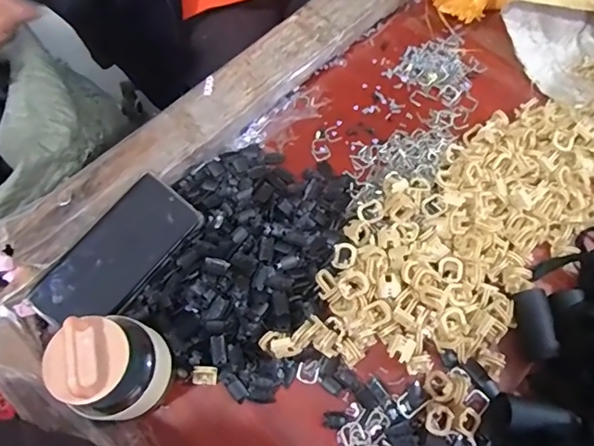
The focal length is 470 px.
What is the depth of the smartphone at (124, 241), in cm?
45.1
